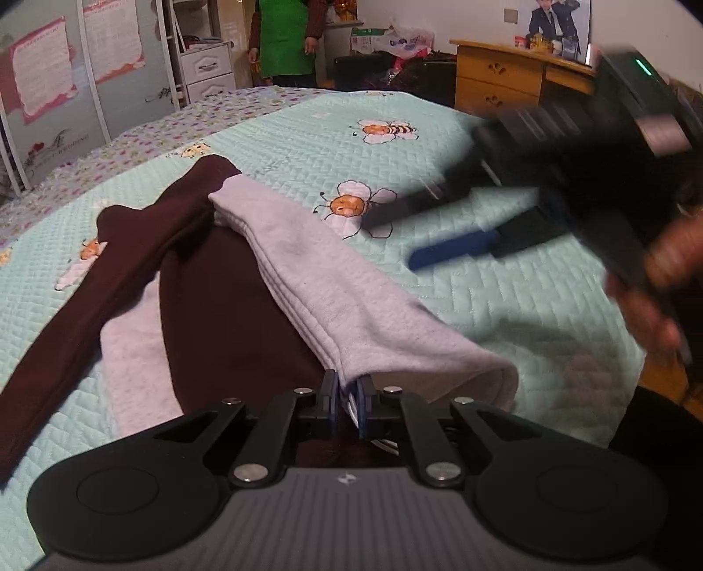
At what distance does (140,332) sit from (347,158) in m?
0.412

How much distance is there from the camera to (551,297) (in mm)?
254

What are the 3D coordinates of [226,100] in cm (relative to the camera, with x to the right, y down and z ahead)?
(-49.6, -83.1, 112.4)

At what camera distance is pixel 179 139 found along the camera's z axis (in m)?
0.760

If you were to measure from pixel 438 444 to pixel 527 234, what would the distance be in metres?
0.149

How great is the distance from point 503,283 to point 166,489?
29.0cm

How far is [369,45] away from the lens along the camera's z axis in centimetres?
167.7

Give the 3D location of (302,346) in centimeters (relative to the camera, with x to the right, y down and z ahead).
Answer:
(-2.7, 3.0, 20.2)

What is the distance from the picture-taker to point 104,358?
213 millimetres

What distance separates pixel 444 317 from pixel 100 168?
3.422 ft

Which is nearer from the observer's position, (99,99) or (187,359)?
(187,359)

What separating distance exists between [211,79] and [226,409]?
249.2 centimetres

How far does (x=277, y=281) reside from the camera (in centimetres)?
22.1

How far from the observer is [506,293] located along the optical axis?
263 millimetres

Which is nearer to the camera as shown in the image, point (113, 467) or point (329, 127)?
point (113, 467)

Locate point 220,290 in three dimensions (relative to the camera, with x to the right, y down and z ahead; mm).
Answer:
(-103, -6, 256)

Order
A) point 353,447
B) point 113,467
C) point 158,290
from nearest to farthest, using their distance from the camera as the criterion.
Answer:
1. point 113,467
2. point 353,447
3. point 158,290

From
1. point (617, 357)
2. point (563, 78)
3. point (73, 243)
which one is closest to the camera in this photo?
point (617, 357)

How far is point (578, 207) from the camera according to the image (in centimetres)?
13.5

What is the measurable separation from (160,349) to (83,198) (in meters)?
0.658

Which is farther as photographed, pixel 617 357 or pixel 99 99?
pixel 99 99

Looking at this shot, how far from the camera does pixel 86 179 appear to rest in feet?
2.265

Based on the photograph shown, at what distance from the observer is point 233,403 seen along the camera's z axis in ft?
0.296
